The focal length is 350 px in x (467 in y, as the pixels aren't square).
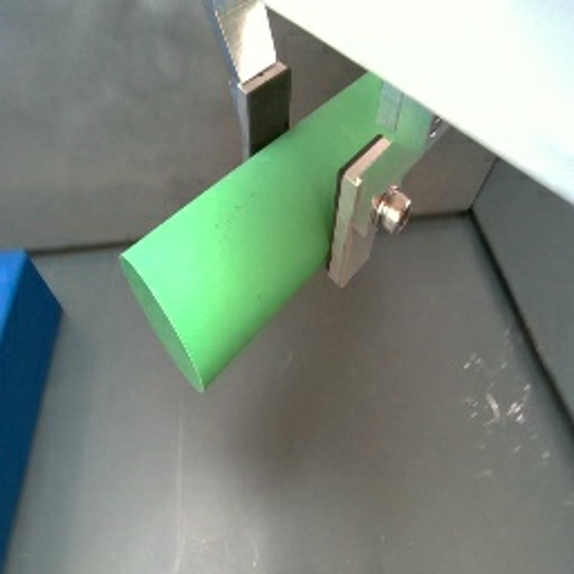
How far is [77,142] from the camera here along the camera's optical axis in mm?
273

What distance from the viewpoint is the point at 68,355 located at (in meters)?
0.249

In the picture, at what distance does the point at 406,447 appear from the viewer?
22.2 centimetres

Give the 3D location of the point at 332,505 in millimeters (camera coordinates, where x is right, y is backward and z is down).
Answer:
(31, -206, 95)

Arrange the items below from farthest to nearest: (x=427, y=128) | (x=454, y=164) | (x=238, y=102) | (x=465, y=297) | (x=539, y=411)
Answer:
1. (x=454, y=164)
2. (x=465, y=297)
3. (x=539, y=411)
4. (x=238, y=102)
5. (x=427, y=128)

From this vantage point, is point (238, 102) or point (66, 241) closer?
point (238, 102)

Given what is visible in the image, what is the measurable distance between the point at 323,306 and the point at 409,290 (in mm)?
70

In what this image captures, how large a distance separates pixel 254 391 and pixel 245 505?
0.179 ft

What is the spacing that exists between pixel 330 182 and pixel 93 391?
194 millimetres

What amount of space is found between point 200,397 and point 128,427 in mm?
47

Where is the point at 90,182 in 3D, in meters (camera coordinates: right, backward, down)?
(-0.152, -0.279, -0.064)

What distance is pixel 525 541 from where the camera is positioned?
19.8 cm

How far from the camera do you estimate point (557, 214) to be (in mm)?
260

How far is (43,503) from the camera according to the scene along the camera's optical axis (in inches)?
8.05

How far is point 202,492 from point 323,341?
0.110m

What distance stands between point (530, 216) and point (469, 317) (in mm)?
78

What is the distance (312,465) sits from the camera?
0.709ft

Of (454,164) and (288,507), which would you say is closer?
(288,507)

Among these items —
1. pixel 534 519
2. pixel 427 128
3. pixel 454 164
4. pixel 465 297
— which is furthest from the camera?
pixel 454 164

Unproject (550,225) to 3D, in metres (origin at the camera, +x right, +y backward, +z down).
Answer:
(0.203, -0.261, -0.036)

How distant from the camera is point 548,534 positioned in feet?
0.654

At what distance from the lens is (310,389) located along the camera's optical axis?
0.785 feet
